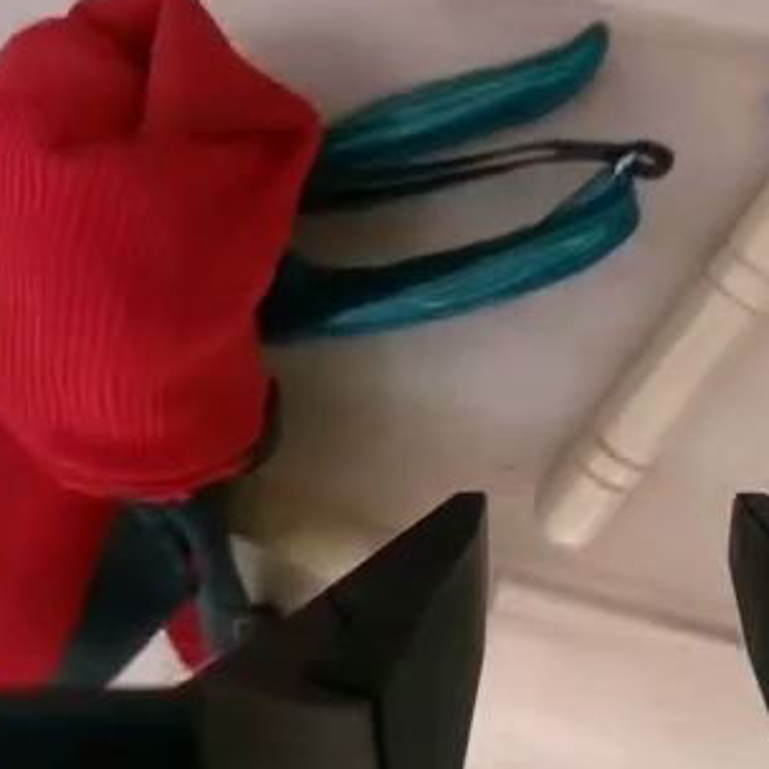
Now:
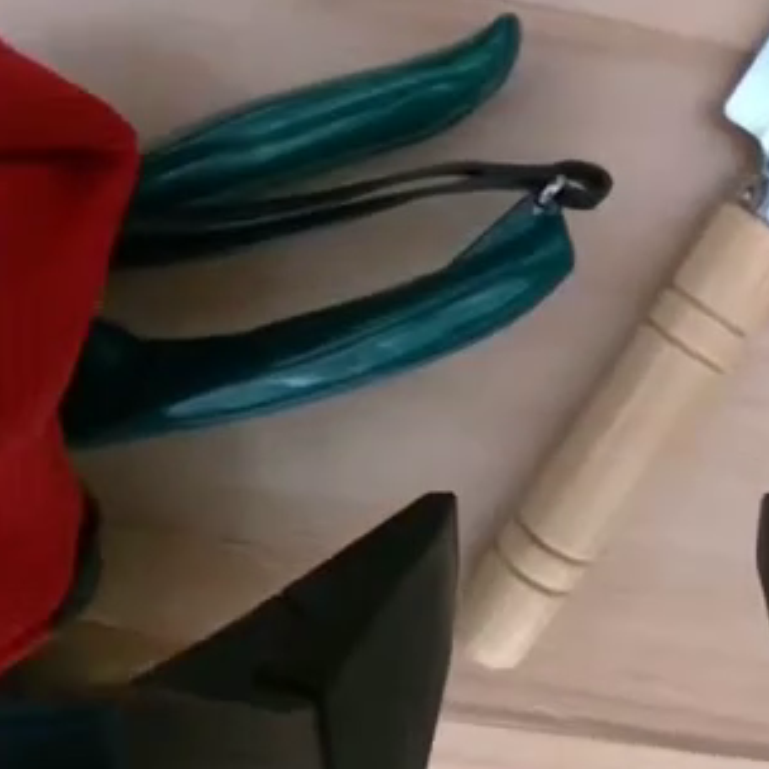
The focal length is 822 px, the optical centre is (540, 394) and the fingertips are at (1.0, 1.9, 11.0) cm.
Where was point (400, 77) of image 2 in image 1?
[515, 71]
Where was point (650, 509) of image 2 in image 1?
[702, 427]
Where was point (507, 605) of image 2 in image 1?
[579, 497]
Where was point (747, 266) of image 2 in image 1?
out of view
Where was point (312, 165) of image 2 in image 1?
[444, 139]
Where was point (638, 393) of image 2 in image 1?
[692, 331]
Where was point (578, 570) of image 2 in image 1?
[637, 473]
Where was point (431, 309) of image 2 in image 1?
[523, 254]
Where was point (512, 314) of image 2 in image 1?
[586, 262]
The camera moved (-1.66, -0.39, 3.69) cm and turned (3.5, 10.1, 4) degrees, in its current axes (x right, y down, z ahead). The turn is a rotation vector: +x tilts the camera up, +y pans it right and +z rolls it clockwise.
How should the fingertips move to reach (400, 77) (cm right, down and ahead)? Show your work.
In image 1: (515, 71)
Lens distortion: small
Without the rotation = (515, 71) rotated by (-3.5, -10.1, -4) degrees = (349, 129)
Parallax in y = 129 - 77 = 52 px
Pixels from centre = 129 - 394 = -265 px
Depth = (focal length · move down - pixels from centre · move ahead) / parallax = (822 · (-0.39) - (-265) · 3.69) / 52 = (-320.58 - (-977.85)) / 52 = 657.27 / 52 = 12.6 cm
Right of the camera = (x - centre x) · depth / focal length = (400 - 540) · 12.6 / 822 = -2.1 cm
Down from the camera = (y - centre y) · depth / focal length = (77 - 394) · 12.6 / 822 = -4.9 cm
Offset = (right, down, depth) - fingertips = (-2.1, -4.9, 12.6) - (1.0, 1.9, 11.0) = (-3.1, -6.8, 1.6) cm
If I closed now, would that point be between the fingertips? no
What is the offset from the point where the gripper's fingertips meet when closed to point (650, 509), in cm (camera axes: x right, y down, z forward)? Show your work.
In image 1: (702, 427)
Lens distortion: small
Without the rotation = (702, 427) rotated by (-3.5, -10.1, -4) degrees = (559, 470)
Parallax in x = 559 - 650 = -91 px
Pixels from centre = 559 - 540 = 19 px
Depth = (focal length · move right - pixels from centre · move ahead) / parallax = (822 · (-1.66) - 19 · 3.69) / (-91) = (-1364.52 - 70.11) / (-91) = -1434.63 / (-91) = 15.8 cm
Right of the camera = (x - centre x) · depth / focal length = (650 - 540) · 15.8 / 822 = 2.1 cm
Down from the camera = (y - centre y) · depth / focal length = (509 - 394) · 15.8 / 822 = 2.2 cm
Offset = (right, down, depth) - fingertips = (2.1, 2.2, 15.8) - (1.0, 1.9, 11.0) = (1.1, 0.3, 4.8) cm
If I closed now, would that point be between the fingertips? no
